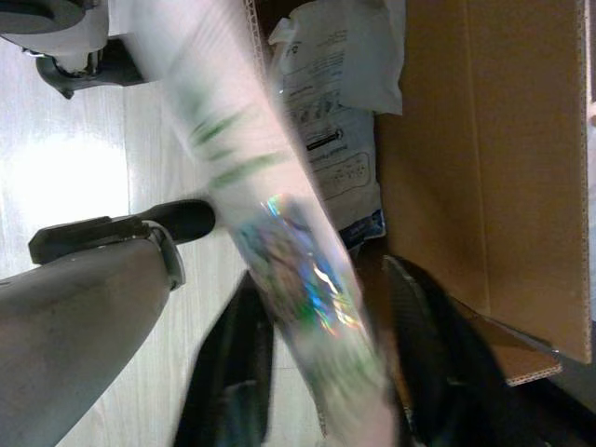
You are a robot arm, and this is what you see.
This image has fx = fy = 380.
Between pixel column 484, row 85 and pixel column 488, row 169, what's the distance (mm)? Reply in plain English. The distance from pixel column 484, row 85 to pixel column 488, row 169 is 73 mm.
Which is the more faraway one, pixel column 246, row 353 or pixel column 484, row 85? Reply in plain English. Out of pixel column 246, row 353 and pixel column 484, row 85, the one further from the camera is pixel column 484, row 85.
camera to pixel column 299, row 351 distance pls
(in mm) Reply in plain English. Pixel column 299, row 351 is at a depth of 81 mm.
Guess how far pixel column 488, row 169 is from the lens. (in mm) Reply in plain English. Pixel column 488, row 169 sits 339 mm from the camera.
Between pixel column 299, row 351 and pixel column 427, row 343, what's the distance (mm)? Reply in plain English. The vector from pixel column 299, row 351 to pixel column 427, row 343 has a length of 27 mm.
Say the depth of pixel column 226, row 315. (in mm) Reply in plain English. Pixel column 226, row 315 sits 78 mm from the camera.
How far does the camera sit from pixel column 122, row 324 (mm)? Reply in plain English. Relative to the camera, pixel column 122, row 324 sits at a depth of 199 mm.
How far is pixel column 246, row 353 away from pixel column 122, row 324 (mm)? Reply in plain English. Measured point to point, pixel column 246, row 353 and pixel column 122, row 324 are 156 mm apart.
